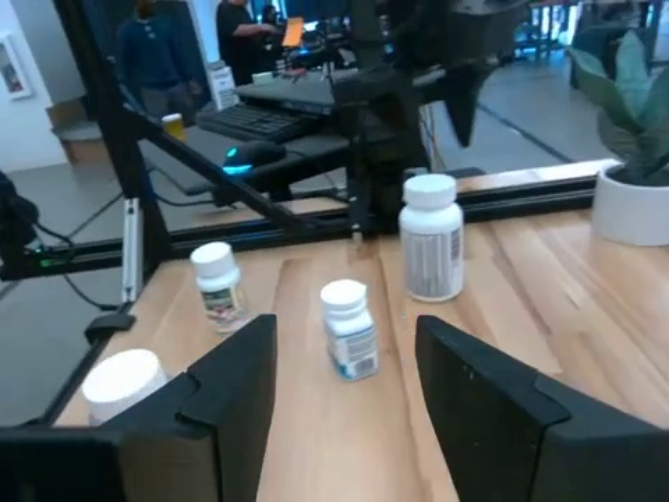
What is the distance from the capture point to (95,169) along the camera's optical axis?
457.9cm

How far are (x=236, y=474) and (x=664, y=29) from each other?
525.9 cm

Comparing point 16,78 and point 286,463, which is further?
point 16,78

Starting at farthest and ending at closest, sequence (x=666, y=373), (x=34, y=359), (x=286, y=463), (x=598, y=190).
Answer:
1. (x=34, y=359)
2. (x=598, y=190)
3. (x=666, y=373)
4. (x=286, y=463)

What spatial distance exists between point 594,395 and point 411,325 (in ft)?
0.559

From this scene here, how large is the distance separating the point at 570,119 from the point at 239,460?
14.349ft

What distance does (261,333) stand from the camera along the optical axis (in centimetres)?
9.1

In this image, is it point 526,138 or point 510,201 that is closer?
point 510,201

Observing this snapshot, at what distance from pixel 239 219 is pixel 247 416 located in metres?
0.720

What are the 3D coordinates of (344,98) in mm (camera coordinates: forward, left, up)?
(379, -8, 128)

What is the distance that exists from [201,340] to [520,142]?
3525 millimetres

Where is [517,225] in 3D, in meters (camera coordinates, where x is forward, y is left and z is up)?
(0.642, -0.254, 0.036)

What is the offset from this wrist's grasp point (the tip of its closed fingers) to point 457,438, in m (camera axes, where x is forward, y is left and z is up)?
(-0.025, -0.018, -0.016)

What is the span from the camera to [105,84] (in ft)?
1.870

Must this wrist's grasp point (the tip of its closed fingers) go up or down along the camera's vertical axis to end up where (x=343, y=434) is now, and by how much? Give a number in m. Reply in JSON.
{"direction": "down", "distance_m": 0.128}

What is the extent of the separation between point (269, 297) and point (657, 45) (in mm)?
4973

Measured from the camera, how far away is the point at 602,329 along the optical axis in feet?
1.421

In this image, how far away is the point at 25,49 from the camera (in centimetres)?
449.4

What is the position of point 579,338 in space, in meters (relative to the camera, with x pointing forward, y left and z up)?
(0.428, -0.226, -0.081)

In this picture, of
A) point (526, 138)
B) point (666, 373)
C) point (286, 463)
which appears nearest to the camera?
point (286, 463)

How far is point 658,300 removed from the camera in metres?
0.460

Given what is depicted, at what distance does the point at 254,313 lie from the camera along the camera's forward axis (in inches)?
21.03

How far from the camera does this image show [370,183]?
0.660 m

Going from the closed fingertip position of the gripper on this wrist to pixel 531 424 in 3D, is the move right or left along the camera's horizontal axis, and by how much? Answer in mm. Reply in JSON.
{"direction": "right", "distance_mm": 22}

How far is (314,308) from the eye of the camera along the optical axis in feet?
1.730

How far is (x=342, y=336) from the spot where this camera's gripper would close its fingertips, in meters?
0.285

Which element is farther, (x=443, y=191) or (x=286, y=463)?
(x=443, y=191)
